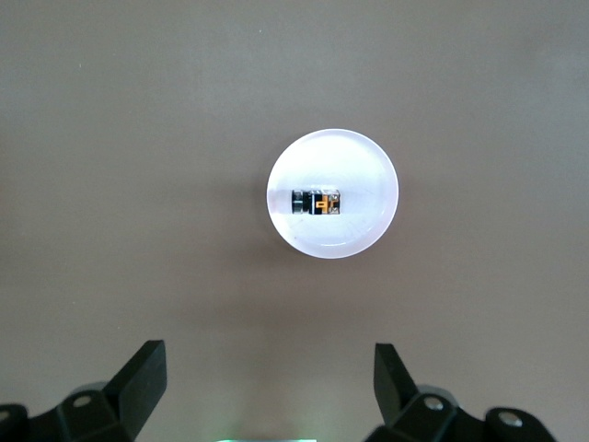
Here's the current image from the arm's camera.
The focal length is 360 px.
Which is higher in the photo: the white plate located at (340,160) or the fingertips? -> The white plate located at (340,160)
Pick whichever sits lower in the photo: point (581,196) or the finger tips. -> The finger tips
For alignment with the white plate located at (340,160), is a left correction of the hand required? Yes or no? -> No
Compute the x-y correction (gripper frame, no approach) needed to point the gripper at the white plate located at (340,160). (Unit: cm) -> 7.5 cm right, 10.6 cm up
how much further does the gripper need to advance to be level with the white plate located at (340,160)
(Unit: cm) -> 34.6 cm
